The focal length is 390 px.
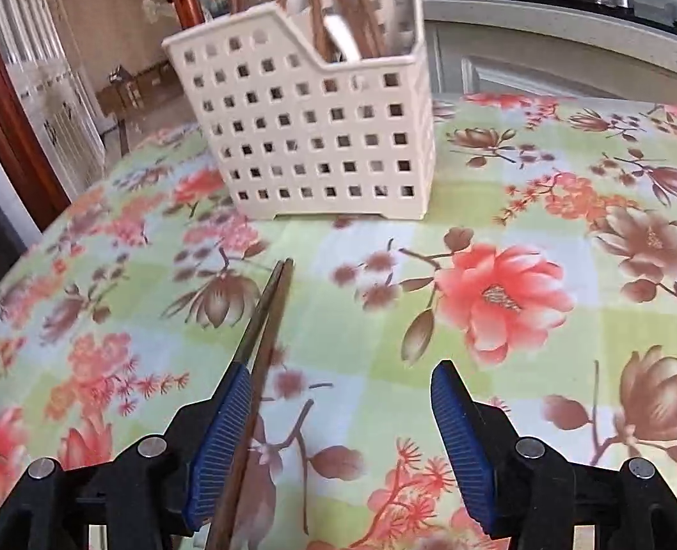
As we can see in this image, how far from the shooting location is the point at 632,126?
30.3 cm

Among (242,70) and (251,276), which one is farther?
(251,276)

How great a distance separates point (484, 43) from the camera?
54.7cm

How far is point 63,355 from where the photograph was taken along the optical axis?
231 millimetres

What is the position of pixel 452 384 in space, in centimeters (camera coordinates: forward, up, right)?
(10.3, -3.0, 3.1)

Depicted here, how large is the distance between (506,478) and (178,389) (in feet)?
0.57

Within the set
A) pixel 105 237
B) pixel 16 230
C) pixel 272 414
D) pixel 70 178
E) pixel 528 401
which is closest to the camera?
pixel 528 401

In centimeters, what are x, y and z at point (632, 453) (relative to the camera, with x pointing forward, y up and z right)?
(11.7, -7.4, 12.2)

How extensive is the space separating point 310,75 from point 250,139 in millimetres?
64

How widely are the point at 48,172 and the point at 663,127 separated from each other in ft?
5.43

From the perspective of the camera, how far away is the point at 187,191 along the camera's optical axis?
1.198 feet

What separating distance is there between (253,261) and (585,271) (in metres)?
0.21

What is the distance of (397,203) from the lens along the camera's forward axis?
0.808ft

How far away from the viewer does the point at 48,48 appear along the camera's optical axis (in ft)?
6.25

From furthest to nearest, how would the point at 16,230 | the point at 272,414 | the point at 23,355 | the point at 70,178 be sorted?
the point at 70,178
the point at 16,230
the point at 23,355
the point at 272,414

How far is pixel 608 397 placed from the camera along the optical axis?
13.9cm

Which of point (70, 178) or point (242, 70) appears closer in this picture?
point (242, 70)

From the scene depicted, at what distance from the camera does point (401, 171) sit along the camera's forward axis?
0.754 feet

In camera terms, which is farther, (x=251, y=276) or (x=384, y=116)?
(x=251, y=276)

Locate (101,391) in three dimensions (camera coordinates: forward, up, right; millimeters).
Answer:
(202, -71, -144)

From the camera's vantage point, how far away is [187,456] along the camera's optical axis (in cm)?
7.3

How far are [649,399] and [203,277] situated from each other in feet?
0.89

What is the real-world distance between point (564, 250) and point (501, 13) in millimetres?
464
